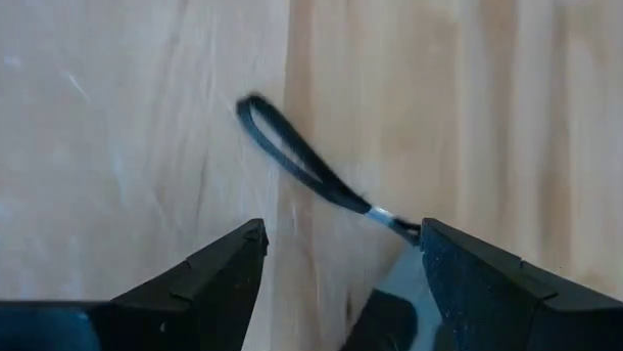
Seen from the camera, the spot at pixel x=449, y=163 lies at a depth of 15.5 centimetres.
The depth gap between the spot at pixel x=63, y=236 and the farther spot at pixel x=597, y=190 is 10.6 centimetres.
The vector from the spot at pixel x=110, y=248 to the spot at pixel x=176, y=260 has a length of 1.9 centimetres.
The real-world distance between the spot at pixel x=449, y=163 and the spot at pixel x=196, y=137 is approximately 11.3 centimetres.
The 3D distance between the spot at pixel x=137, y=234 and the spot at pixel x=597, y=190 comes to 25.3 centimetres.
